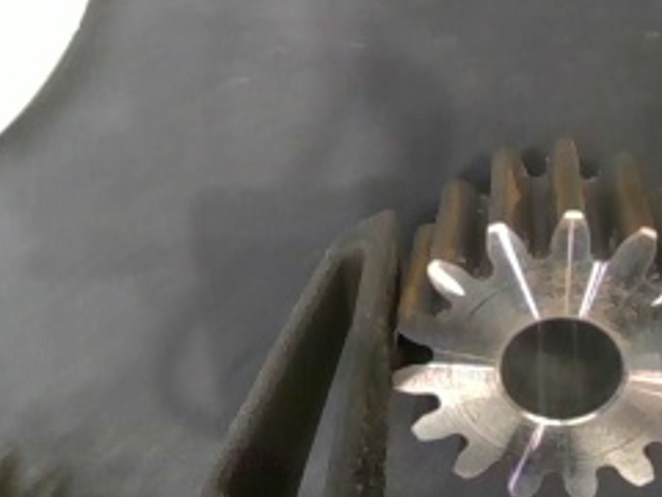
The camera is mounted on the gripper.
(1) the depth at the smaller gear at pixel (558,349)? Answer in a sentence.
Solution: The picture puts the smaller gear at pixel (558,349) at a depth of 10.5 centimeters.
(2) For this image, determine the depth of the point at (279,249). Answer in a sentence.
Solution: In this image, the depth of the point at (279,249) is roughly 14.7 centimeters.
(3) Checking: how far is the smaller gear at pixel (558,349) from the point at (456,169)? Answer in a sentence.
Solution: distance from the smaller gear at pixel (558,349) to the point at (456,169) is roughly 4.0 centimeters
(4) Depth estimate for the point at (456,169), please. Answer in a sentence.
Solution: From the viewpoint of this photo, the point at (456,169) is 13.5 centimeters away.
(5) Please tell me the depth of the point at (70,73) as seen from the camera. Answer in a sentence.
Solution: Relative to the camera, the point at (70,73) sits at a depth of 14.0 centimeters.
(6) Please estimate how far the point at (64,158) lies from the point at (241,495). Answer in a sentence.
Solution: The direct distance between the point at (64,158) and the point at (241,495) works out to 8.0 centimeters.
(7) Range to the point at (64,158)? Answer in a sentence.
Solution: Measured from the camera, the point at (64,158) is 14.6 centimeters away.
